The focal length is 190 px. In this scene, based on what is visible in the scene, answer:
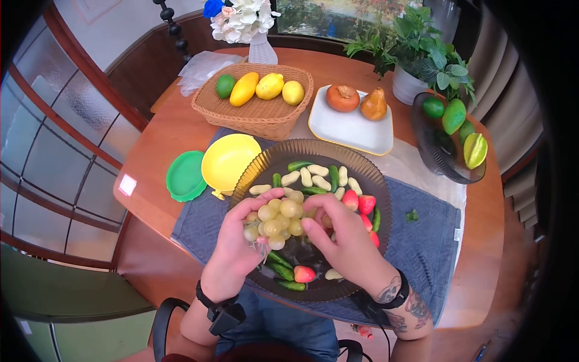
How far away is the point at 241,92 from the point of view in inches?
17.36

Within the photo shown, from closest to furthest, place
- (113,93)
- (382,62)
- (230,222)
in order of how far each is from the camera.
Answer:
(230,222)
(382,62)
(113,93)

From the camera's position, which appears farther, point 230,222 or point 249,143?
point 249,143

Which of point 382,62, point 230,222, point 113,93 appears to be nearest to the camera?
point 230,222

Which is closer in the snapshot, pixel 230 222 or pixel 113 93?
pixel 230 222

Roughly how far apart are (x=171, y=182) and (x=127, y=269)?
1.302 m

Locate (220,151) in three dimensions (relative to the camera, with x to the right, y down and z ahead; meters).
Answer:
(-0.098, -0.077, 0.374)

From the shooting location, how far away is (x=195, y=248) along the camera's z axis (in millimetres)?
367

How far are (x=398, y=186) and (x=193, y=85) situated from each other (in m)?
0.687

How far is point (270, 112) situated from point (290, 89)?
8.1 centimetres

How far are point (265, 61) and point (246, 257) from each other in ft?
1.917

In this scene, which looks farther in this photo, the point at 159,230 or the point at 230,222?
the point at 159,230

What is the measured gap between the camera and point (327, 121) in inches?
15.86

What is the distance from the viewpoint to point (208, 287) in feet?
0.743

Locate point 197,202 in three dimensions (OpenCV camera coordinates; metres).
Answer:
(-0.159, 0.034, 0.401)

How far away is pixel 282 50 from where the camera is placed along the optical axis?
2.033 ft

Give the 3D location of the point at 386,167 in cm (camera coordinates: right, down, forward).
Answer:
(27.1, -4.8, 35.9)

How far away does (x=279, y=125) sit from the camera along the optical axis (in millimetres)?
347

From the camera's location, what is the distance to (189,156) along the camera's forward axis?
1.353ft

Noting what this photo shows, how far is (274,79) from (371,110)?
0.247 metres

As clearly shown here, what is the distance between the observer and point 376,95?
33.6 centimetres

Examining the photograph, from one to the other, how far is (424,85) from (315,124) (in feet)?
1.191

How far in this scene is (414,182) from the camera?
0.329 meters
